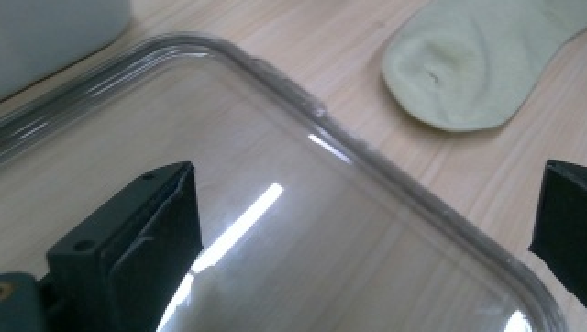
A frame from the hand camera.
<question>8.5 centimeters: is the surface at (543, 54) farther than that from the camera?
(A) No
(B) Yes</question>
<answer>B</answer>
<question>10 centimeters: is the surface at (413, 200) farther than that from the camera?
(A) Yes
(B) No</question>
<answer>A</answer>
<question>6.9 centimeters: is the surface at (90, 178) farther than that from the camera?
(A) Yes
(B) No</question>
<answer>A</answer>
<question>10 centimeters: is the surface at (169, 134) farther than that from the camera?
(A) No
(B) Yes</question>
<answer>B</answer>
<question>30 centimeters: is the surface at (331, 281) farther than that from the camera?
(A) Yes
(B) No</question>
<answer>B</answer>
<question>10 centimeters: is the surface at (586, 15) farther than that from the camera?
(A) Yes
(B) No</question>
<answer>A</answer>
